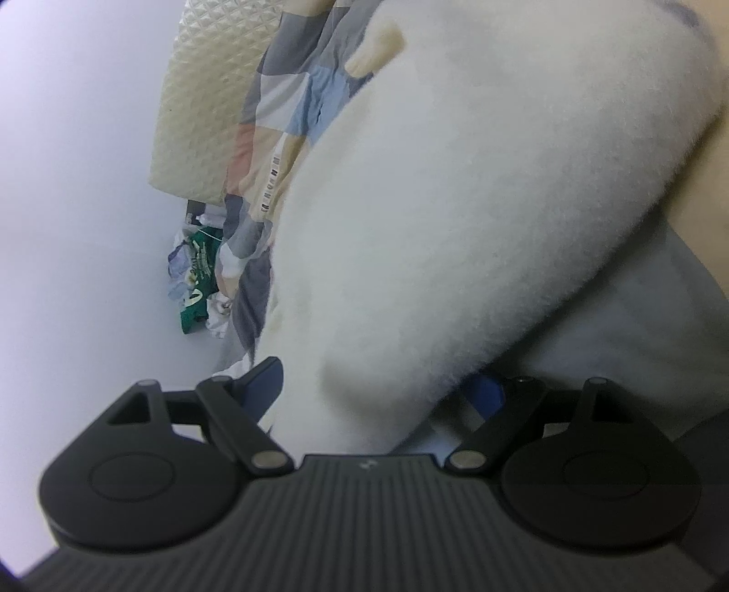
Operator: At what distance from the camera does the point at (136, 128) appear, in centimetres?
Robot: It's roughly 97.5 centimetres from the lens.
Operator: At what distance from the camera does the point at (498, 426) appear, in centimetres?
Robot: It's roughly 7.1 centimetres from the lens.
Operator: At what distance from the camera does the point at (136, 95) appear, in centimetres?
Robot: It's roughly 90.1 centimetres from the lens.
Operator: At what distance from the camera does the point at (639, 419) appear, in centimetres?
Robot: It's roughly 6.0 centimetres from the lens.
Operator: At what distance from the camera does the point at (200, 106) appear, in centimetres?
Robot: It's roughly 96.7 centimetres from the lens.
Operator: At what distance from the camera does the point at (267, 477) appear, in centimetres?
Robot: It's roughly 5.6 centimetres from the lens.
